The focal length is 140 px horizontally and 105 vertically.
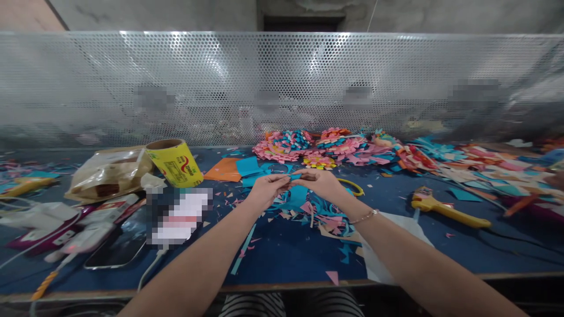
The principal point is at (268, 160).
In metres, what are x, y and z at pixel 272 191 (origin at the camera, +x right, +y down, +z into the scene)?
(0.008, 0.083, 0.287)

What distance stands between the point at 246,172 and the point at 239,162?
0.157 ft

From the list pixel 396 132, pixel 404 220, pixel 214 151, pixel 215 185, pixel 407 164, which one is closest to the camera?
pixel 404 220

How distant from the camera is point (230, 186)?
1.356 feet

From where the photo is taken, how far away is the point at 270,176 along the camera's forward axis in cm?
31.9

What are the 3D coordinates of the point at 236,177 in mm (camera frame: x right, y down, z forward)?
(-101, 72, 450)

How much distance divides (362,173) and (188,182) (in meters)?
0.54

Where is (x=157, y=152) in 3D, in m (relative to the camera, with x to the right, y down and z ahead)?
(-0.245, -0.022, 0.315)

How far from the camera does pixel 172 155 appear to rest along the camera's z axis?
328mm

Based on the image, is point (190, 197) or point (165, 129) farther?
point (165, 129)

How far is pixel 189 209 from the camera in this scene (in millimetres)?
344

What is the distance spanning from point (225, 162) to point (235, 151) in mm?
113

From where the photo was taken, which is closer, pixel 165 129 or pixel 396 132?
pixel 396 132

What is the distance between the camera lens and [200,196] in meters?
0.37

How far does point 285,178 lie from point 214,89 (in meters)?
1.13

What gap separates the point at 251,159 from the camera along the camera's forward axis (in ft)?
1.59

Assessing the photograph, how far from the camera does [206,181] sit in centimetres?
44.0

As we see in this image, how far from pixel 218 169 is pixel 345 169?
17.37 inches

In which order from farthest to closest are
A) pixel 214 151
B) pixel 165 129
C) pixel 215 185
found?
pixel 165 129
pixel 214 151
pixel 215 185

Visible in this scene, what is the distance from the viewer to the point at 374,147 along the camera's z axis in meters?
0.53

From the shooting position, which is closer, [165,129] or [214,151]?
[214,151]

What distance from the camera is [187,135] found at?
85.8 centimetres

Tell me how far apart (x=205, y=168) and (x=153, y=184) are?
16.1 centimetres
